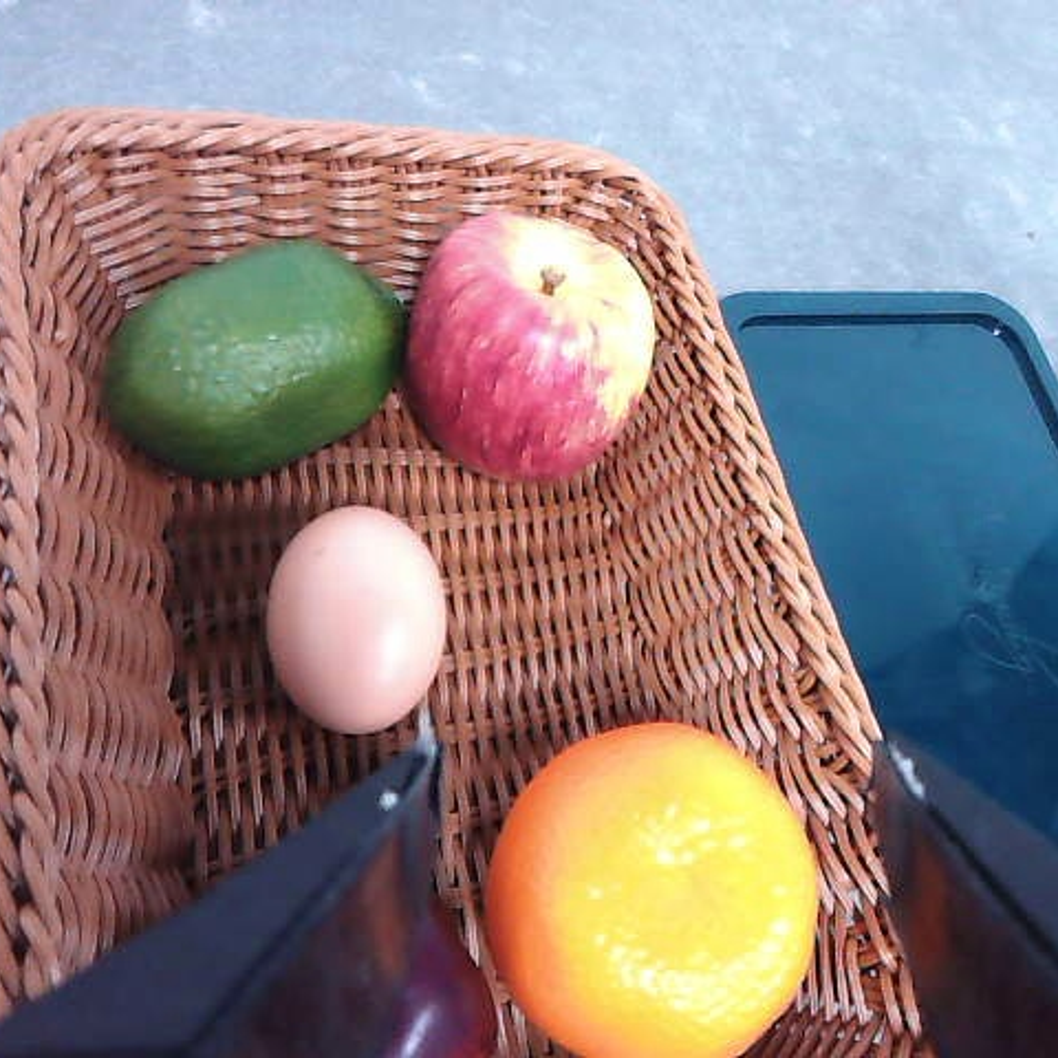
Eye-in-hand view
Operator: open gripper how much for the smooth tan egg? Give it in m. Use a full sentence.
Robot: From the image, the width of the smooth tan egg is estimated at 0.043 meters.
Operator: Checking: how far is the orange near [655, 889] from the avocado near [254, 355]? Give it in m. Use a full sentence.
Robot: As the crow flies, the orange to the avocado is 0.164 meters.
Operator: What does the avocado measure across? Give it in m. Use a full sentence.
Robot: The avocado has a width of 0.054 meters.
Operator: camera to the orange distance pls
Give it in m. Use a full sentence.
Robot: In camera coordinates, the orange has a depth of 0.218 meters.
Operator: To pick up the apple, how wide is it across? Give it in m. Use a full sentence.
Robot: In reality, the apple is 0.068 meters wide.
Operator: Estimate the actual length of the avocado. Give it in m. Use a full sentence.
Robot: The longest measurement of the avocado is around 0.081 meters.
